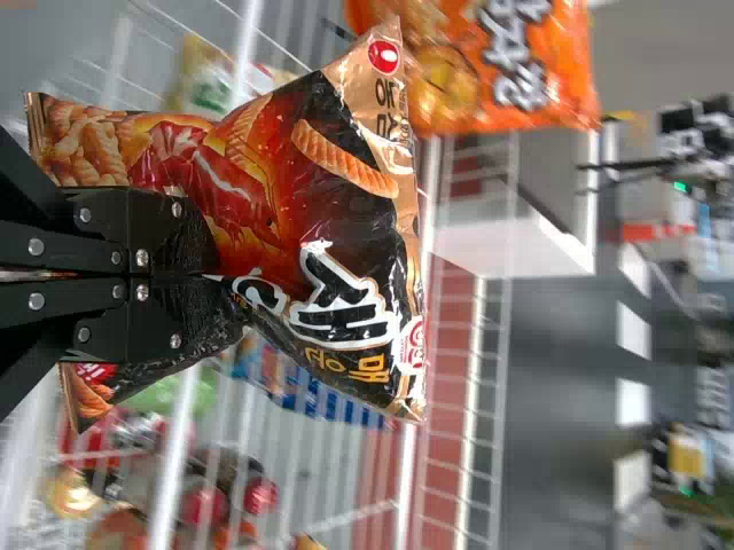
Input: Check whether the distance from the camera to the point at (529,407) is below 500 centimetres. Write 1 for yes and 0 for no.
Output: 1
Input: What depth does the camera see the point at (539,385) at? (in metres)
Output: 3.566
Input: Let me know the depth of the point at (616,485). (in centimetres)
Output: 475.5
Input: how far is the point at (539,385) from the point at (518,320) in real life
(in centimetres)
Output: 63.3
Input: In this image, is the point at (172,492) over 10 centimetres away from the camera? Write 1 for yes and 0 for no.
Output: 1
